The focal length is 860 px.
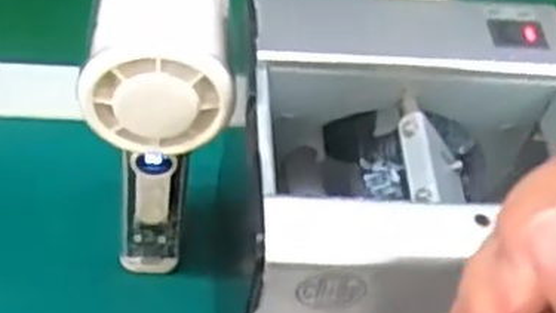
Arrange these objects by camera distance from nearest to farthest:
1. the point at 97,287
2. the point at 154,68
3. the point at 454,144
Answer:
the point at 154,68 → the point at 454,144 → the point at 97,287

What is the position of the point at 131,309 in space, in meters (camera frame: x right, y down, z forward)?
(-0.070, 0.073, 0.408)

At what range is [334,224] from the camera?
0.893ft

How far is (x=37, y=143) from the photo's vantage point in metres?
0.46

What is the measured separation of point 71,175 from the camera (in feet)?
1.46

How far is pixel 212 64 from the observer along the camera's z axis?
0.31 meters

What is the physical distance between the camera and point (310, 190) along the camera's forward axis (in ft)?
1.27

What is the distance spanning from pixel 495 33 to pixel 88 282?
221mm

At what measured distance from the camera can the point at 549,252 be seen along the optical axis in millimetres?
179

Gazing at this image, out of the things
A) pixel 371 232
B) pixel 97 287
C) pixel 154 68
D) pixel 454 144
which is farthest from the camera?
pixel 97 287

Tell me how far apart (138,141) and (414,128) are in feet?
0.34

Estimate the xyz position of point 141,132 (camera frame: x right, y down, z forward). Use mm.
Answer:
(-52, -9, 327)

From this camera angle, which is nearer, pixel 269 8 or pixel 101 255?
pixel 269 8

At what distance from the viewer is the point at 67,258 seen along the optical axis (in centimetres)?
42.1

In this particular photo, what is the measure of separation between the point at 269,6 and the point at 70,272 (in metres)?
0.18

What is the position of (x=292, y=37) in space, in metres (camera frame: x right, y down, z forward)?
(0.005, -0.043, 0.317)

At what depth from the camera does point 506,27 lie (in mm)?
337

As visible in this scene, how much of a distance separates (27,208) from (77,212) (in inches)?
1.01

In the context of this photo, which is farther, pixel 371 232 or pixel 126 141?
pixel 126 141

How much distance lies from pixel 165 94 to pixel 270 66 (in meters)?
0.04

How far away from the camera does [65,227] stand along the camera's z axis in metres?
0.43

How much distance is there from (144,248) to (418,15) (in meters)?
0.17
